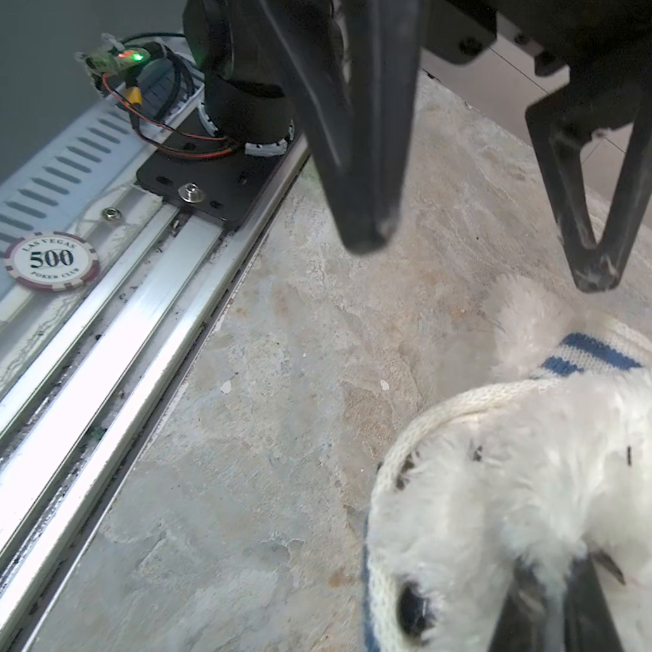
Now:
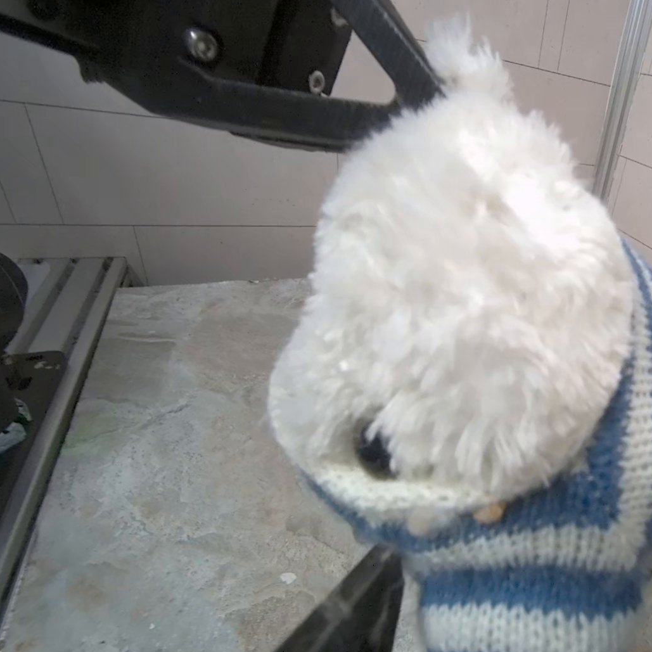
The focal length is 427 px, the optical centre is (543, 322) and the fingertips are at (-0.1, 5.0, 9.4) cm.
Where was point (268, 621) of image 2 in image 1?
[362, 405]
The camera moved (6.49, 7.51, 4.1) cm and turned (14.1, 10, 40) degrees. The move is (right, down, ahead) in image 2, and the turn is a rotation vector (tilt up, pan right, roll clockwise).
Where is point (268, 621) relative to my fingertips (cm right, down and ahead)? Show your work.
Match in image 1: (362, 405)
Lens distortion: small
With the camera's turn undone = (362, 405) rotated by (-14.1, -10, -40) degrees = (404, 677)
Disparity in x = 404 − 268 = 136 px
Pixels from centre = 404 − 543 = -139 px
Depth = (focal length × move right − pixels from centre × move ahead) / disparity = (427 × 6.49 − (-139) × 4.1) / 136 = (2771.23 − (-569.9)) / 136 = 3341.13 / 136 = 24.6 cm
Right of the camera ≈ -15.8 cm
Down from the camera ≈ 16.0 cm
Offset = (right, down, depth) − fingertips = (-15.8, 16.0, 24.6) − (-0.1, 5.0, 9.4) = (-15.7, 11.0, 15.2) cm
If I closed now, would that point be between the fingertips? no
